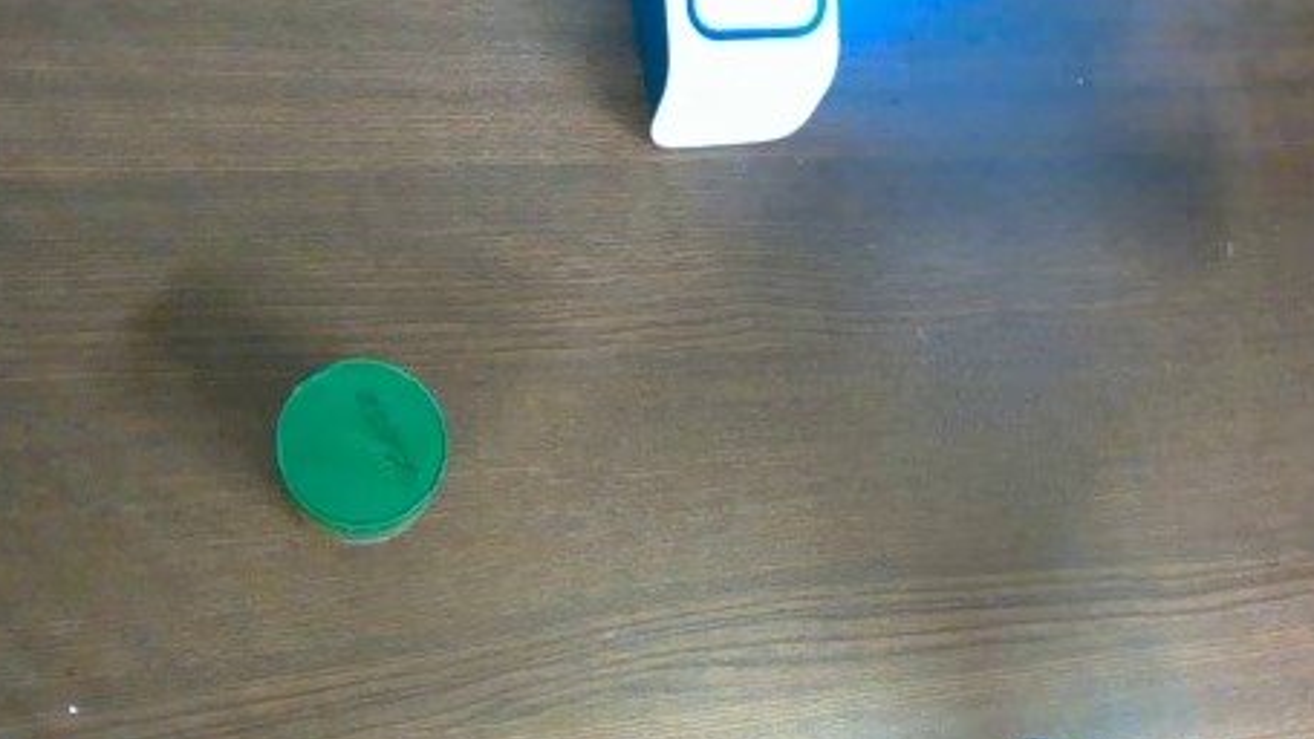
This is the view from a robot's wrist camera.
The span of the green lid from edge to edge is 2.5 in.
